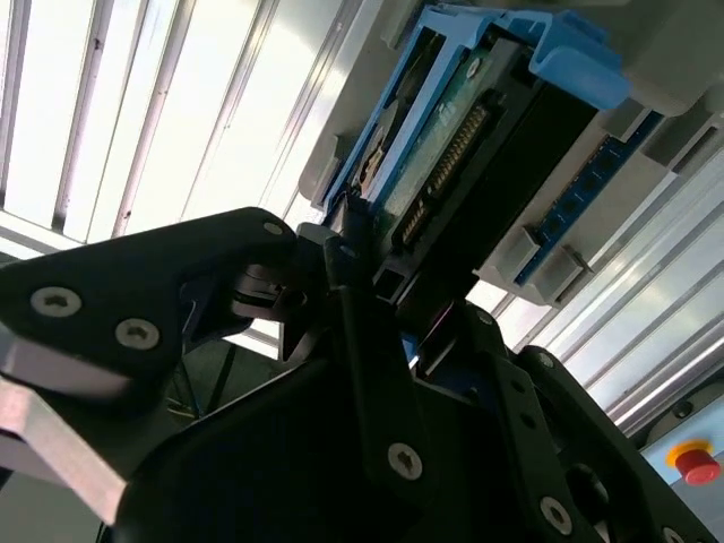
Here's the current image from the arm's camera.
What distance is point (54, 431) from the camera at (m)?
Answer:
0.061 m
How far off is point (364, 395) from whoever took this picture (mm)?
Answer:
72 mm
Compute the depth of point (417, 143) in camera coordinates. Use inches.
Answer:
5.5 in
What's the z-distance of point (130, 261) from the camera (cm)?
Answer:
7.9 cm
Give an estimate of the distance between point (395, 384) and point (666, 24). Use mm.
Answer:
123 mm
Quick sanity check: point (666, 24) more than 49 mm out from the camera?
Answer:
Yep
